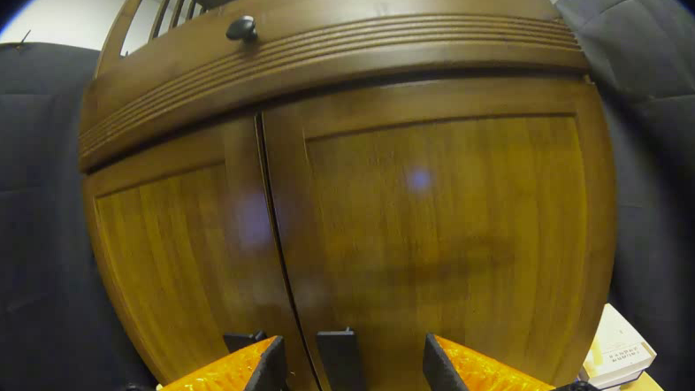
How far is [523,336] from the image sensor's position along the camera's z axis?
0.568ft

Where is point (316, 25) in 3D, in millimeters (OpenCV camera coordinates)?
(-23, -146, 176)

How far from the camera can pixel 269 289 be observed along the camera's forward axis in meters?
0.20

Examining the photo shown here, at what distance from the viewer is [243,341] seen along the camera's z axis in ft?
0.64

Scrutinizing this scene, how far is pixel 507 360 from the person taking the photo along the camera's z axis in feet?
0.58

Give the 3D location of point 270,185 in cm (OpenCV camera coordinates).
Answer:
(-5.4, -0.9, 19.2)

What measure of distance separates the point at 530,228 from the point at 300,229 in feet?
0.53

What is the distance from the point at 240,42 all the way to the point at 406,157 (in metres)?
0.17

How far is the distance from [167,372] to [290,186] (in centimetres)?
34.2

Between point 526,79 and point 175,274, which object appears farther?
point 175,274

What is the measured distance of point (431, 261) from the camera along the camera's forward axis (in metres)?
0.18

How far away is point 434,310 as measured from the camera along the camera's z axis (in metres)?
0.18

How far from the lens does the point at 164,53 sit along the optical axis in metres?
0.20

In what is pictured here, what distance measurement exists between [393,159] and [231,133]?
0.12 m

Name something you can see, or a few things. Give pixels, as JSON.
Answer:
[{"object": "white box", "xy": [616, 354]}]

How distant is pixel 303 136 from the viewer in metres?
0.18
